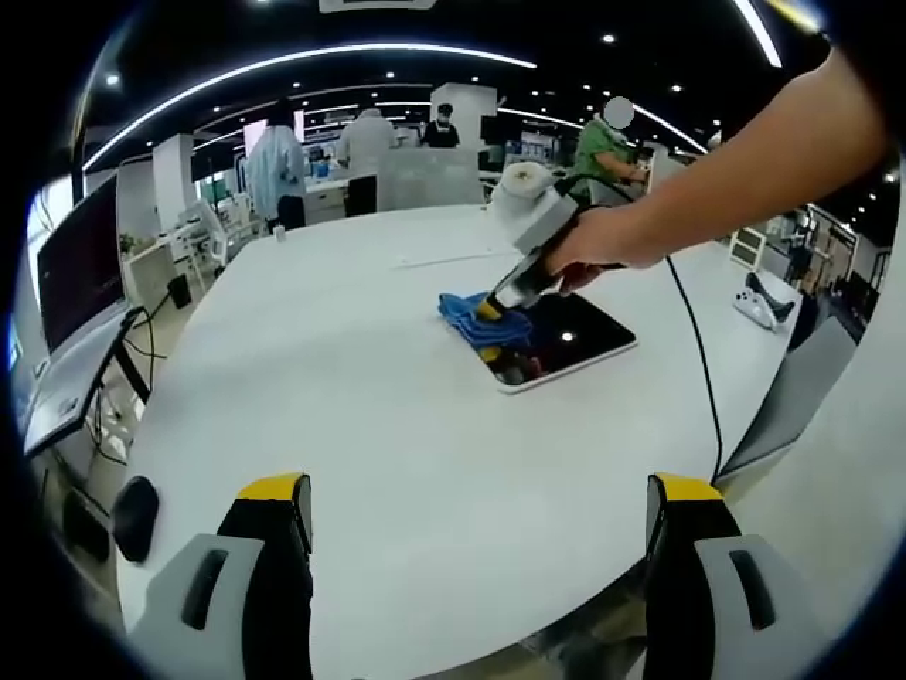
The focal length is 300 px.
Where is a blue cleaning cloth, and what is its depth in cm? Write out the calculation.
Position in the image: (483, 333)
Edges: (446, 321), (528, 321)
Apparent span = 528 - 446 = 82 px
Actual span ~ 10.8 cm
Depth = focal length * actual span / apparent span = 300 * 10.8 / 82 = 39.5 cm
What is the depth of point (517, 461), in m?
0.244
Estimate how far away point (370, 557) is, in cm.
16.8
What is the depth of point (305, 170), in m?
1.742
